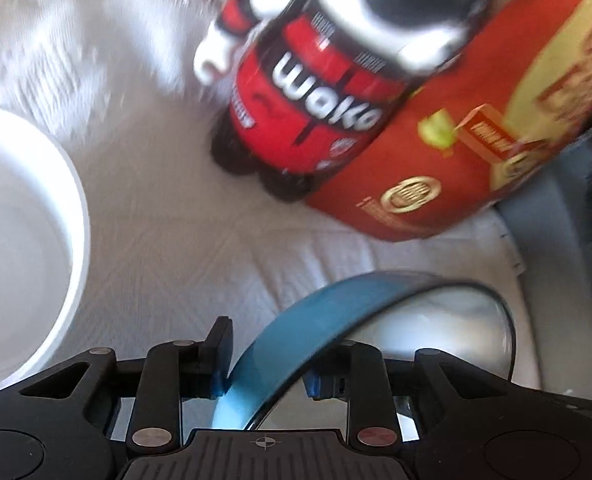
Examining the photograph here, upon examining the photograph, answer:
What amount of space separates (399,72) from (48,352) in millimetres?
207

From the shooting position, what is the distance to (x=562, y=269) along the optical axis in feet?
1.107

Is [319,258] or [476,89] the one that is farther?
[319,258]

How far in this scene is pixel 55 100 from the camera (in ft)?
0.659

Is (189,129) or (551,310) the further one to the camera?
(551,310)

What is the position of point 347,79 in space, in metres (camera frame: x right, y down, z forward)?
(0.028, -0.082, 0.184)

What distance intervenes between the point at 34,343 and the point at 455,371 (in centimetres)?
21.7

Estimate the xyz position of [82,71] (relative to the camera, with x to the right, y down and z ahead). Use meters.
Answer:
(-0.139, -0.112, 0.205)

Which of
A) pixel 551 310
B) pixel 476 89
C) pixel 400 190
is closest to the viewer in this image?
pixel 476 89

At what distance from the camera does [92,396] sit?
0.067m

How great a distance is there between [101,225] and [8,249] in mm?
65

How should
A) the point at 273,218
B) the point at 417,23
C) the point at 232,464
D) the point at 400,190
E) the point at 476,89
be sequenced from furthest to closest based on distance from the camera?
the point at 273,218, the point at 400,190, the point at 476,89, the point at 417,23, the point at 232,464

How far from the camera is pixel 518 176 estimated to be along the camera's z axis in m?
0.238

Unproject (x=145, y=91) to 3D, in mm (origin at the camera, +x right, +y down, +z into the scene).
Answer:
(-105, -106, 241)

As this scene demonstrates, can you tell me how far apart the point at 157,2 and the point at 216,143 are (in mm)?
120

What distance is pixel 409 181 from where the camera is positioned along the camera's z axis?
0.854 ft

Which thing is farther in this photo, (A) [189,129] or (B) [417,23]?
(A) [189,129]

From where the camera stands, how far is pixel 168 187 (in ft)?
0.841

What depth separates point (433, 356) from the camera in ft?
0.305

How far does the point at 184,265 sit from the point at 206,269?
0.052 ft

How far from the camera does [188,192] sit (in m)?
0.266

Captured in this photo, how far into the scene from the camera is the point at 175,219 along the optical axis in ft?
0.835

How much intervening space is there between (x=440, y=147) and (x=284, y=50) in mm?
116
